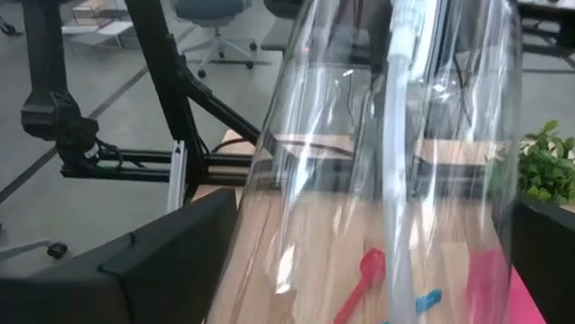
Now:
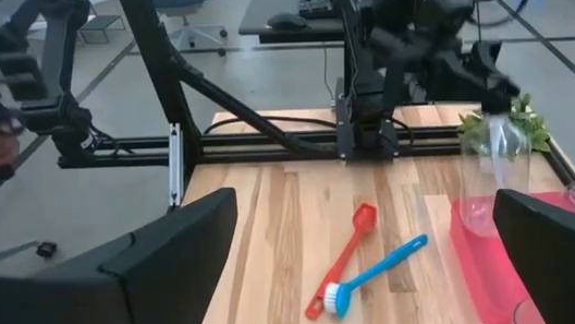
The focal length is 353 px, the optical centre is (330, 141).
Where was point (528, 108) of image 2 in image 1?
[571, 154]
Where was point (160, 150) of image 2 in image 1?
[166, 165]
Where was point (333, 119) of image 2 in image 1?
[351, 148]
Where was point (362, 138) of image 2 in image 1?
[377, 170]
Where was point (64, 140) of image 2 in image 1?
[66, 148]
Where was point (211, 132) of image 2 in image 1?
[220, 151]
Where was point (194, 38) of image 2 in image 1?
[224, 49]
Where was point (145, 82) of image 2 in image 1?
hidden
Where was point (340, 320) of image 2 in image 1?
out of view
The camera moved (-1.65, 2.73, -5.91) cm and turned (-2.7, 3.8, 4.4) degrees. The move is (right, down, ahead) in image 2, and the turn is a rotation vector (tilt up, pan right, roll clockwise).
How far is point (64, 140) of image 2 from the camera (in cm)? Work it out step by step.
Match in image 1: (66, 148)
Lens distortion: small
Corrected for the turn = (66, 148) rotated by (2.7, -3.8, -4.4) degrees = (29, 154)
Parallax in x = 29 - 64 = -35 px
Pixels from centre = 29 - 330 = -301 px
Depth = (focal length * move right - pixels from centre * move ahead) / parallax = (353 * (-1.65) - (-301) * (-5.91)) / (-35) = (-582.45 - 1778.91) / (-35) = -2361.36 / (-35) = 67.5 cm
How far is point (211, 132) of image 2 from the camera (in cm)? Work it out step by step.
Match in image 1: (220, 151)
Lens distortion: small
Corrected for the turn = (220, 151) rotated by (2.7, -3.8, -4.4) degrees = (194, 144)
Parallax in x = 194 - 211 = -17 px
Pixels from centre = 194 - 330 = -136 px
Depth = (focal length * move right - pixels from centre * move ahead) / parallax = (353 * (-1.65) - (-136) * (-5.91)) / (-17) = (-582.45 - 803.76) / (-17) = -1386.21 / (-17) = 81.5 cm
